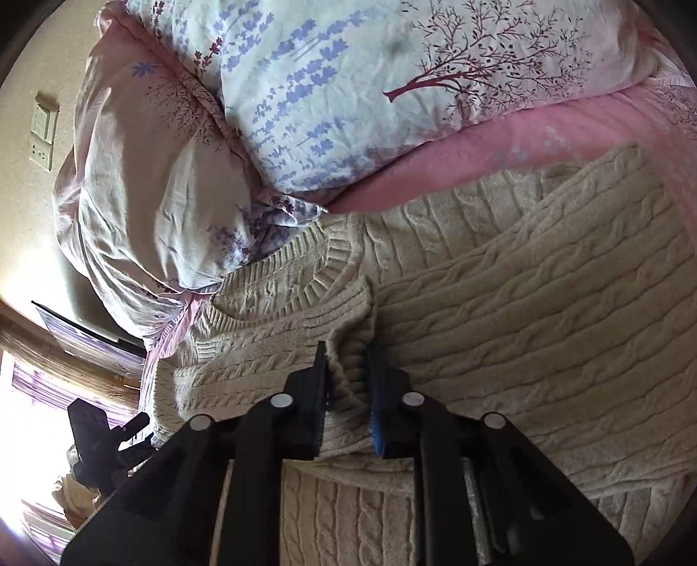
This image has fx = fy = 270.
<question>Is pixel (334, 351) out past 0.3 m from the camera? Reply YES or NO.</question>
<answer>NO</answer>
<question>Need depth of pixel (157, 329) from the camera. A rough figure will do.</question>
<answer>0.41 m</answer>
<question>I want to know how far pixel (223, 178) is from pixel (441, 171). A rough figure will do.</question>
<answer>0.17 m</answer>
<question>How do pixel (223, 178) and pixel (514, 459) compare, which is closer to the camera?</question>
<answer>pixel (514, 459)</answer>
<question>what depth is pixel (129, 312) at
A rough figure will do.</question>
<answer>0.32 m</answer>
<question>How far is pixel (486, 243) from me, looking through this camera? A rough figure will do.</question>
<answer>0.11 m</answer>
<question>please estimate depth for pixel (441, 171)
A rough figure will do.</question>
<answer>0.15 m</answer>
